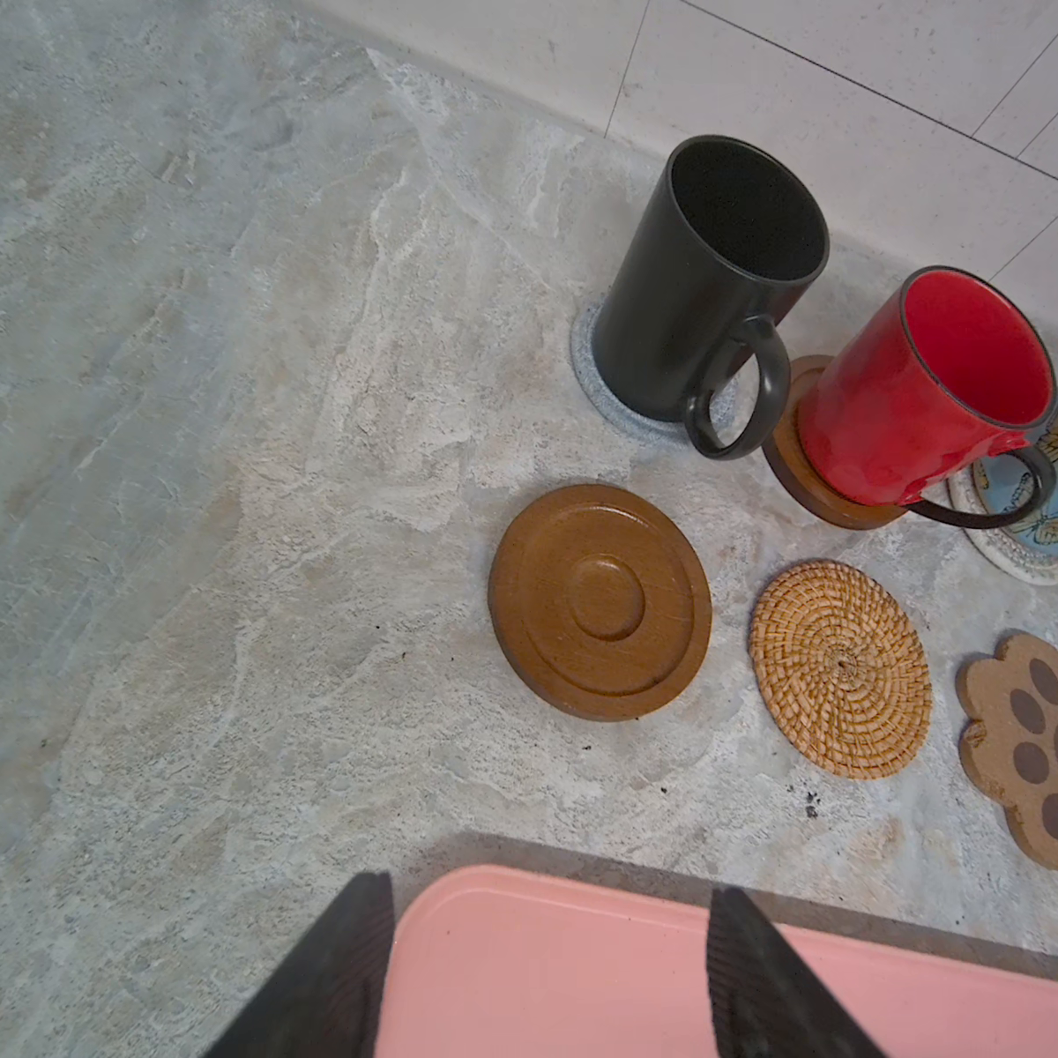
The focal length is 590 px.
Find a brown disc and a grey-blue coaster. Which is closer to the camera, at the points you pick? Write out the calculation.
Brown disc: at (597, 578), depth ≈ 29.1 cm
Grey-blue coaster: at (632, 424), depth ≈ 33.0 cm
Compare the depths: 29.1 < 33.0
Closer: brown disc
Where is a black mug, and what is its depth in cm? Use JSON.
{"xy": [691, 292], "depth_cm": 26.1}
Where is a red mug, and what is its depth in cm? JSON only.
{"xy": [932, 394], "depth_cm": 27.0}
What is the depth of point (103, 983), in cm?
19.9
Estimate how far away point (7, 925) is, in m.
0.198
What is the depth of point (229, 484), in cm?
26.8
